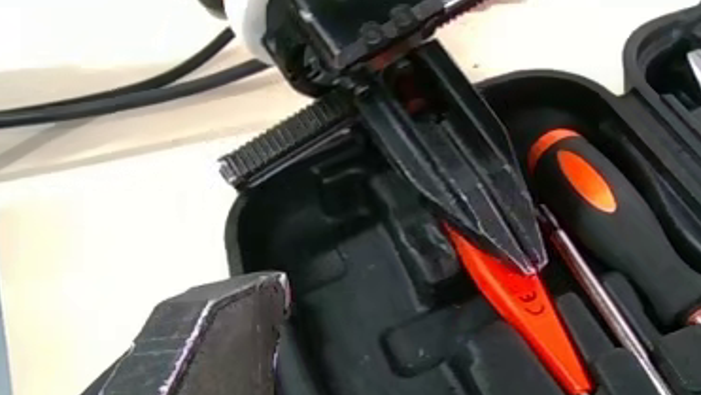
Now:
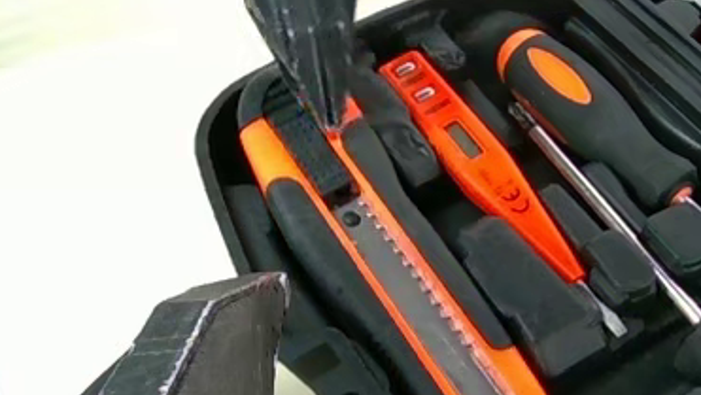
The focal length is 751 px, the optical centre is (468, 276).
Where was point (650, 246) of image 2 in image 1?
[661, 368]
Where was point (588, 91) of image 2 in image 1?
[614, 198]
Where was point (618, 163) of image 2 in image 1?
[638, 275]
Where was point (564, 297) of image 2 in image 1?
out of view
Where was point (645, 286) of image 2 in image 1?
out of view
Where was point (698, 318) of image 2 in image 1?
out of view
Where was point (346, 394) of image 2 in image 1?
out of view
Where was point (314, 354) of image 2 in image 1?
out of view
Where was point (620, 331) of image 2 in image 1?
out of view
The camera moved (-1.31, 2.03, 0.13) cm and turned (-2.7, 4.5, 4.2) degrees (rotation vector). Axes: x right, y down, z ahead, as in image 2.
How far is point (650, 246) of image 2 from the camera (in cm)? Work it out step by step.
Same point in image 1: (661, 368)
Lens distortion: small
Without the rotation = (661, 368) rotated by (2.7, -4.5, -4.2) degrees = (603, 319)
Disparity in y = 319 - 246 = 73 px
Pixels from centre = 319 - 276 = 43 px
Depth = (focal length · move down - pixels from centre · move ahead) / disparity = (751 · 2.03 - 43 · 0.13) / 73 = (1524.53 - 5.59) / 73 = 1518.94 / 73 = 20.8 cm
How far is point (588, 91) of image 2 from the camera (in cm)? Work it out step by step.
Same point in image 1: (614, 198)
Lens distortion: small
Without the rotation = (614, 198) rotated by (2.7, -4.5, -4.2) degrees = (547, 155)
Disparity in y = 155 - 91 = 64 px
Pixels from centre = 155 - 276 = -121 px
Depth = (focal length · move down - pixels from centre · move ahead) / disparity = (751 · 2.03 - (-121) · 0.13) / 64 = (1524.53 - (-15.73)) / 64 = 1540.26 / 64 = 24.1 cm
